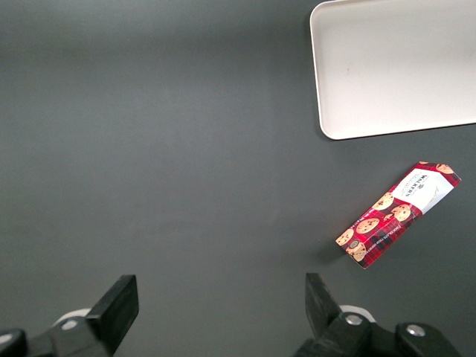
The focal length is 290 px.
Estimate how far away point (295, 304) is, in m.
0.61
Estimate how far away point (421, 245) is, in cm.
59.5
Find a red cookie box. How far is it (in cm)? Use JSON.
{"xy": [428, 181], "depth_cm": 50.8}
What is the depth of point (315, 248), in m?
0.60
